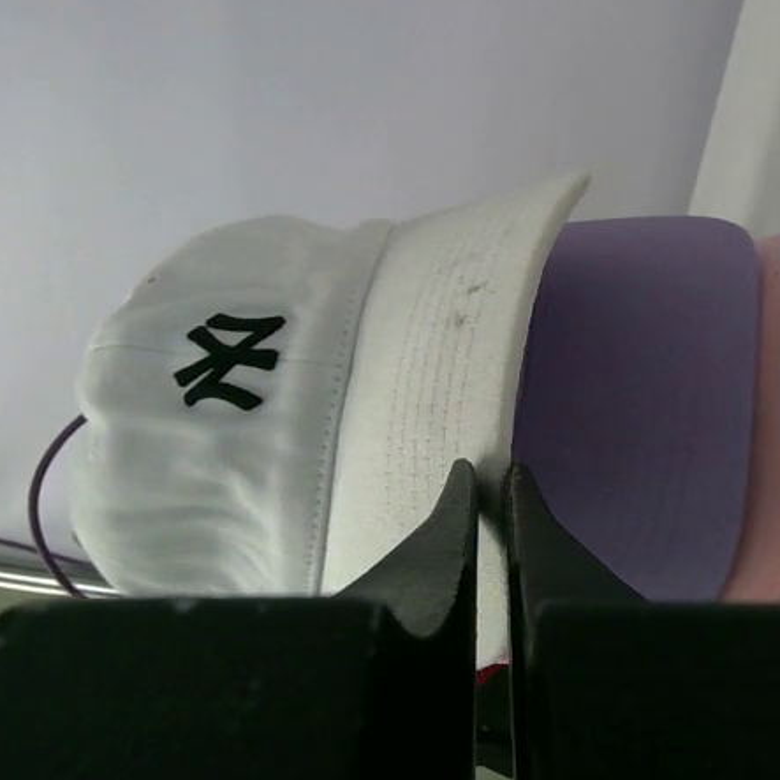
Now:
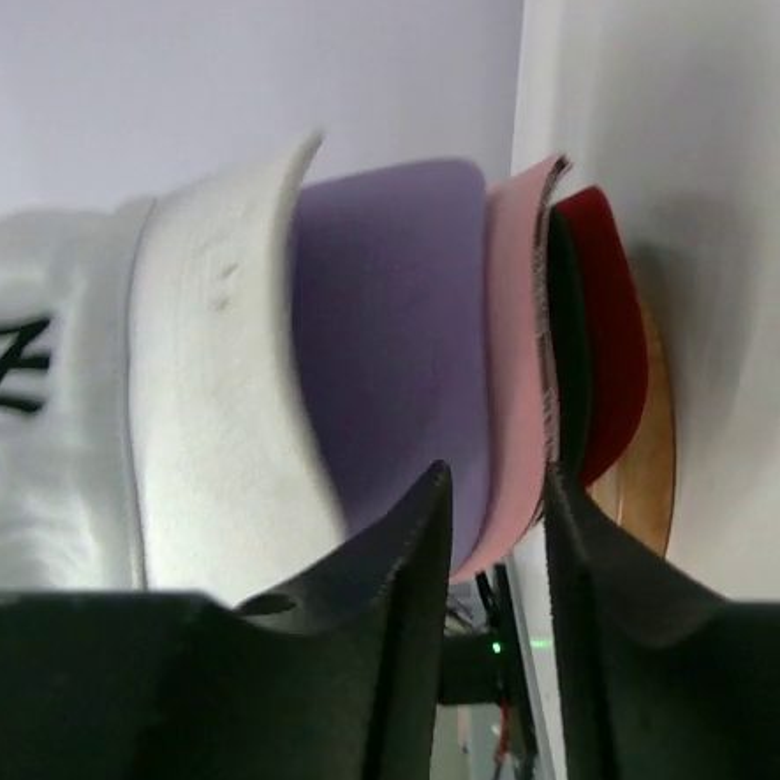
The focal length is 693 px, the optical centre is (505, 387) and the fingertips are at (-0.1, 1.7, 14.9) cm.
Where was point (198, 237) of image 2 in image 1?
[448, 254]
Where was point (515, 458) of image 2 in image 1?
[770, 533]
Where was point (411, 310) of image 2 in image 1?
[668, 359]
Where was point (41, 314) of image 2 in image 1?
[277, 315]
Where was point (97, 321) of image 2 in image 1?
[330, 328]
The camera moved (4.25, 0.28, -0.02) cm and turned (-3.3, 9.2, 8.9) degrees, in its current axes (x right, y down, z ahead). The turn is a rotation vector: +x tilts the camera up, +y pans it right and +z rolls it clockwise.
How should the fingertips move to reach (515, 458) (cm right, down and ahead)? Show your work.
In image 1: (770, 533)
Lens distortion: small
Corrected for the turn = (770, 533) rotated by (3.3, -9.2, -8.9) degrees = (663, 454)
Parallax in x = 663 - 515 = 148 px
Pixels from centre = 663 - 505 = 158 px
Depth = (focal length × move right - pixels from centre × move ahead) / parallax = (693 × 4.25 - 158 × (-0.02)) / 148 = (2945.25 - (-3.16)) / 148 = 2948.41 / 148 = 19.9 cm
Right of the camera = (x - centre x) × depth / focal length = (515 - 505) × 19.9 / 693 = 0.3 cm
Down from the camera = (y - centre y) × depth / focal length = (458 - 387) × 19.9 / 693 = 2.0 cm
Offset = (right, down, depth) - fingertips = (0.3, 2.0, 19.9) - (-0.1, 1.7, 14.9) = (0.4, 0.3, 5.0) cm
Between the fingers? no
